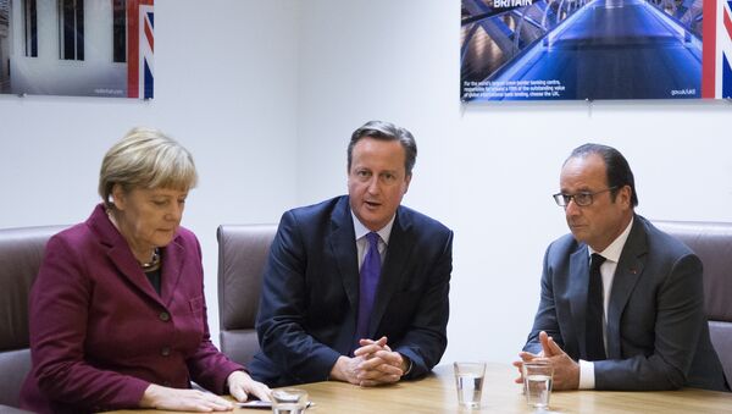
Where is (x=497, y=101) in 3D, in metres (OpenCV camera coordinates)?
(0.63, -0.51, 5.07)

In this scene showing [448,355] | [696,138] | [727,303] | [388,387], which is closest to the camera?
[388,387]

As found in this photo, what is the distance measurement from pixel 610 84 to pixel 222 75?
6.80 feet

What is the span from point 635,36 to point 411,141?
152 cm

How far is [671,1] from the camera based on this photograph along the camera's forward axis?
176 inches

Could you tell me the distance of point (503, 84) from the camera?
5.04m

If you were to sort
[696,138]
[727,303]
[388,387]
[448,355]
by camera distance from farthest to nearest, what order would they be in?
[448,355], [696,138], [727,303], [388,387]

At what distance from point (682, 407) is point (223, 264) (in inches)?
70.6

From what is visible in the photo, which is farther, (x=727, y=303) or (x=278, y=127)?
(x=278, y=127)

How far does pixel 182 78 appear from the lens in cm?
539

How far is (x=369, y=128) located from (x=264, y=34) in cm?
245

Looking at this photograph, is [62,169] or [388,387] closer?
[388,387]

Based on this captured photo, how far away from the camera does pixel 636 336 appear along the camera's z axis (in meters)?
3.25

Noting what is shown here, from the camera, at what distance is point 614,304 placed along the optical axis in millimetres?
3271

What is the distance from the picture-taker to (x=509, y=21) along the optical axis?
197 inches

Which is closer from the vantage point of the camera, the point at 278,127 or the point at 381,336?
the point at 381,336

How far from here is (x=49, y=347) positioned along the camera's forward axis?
276cm

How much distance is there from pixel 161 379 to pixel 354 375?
0.55 metres

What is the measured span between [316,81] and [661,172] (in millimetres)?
2152

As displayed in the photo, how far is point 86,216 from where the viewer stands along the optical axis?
502cm

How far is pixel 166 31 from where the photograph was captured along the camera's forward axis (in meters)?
5.29

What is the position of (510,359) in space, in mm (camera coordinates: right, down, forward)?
(692, 730, 5031)

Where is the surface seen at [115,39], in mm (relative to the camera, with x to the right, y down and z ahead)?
(-1201, -801, 5039)
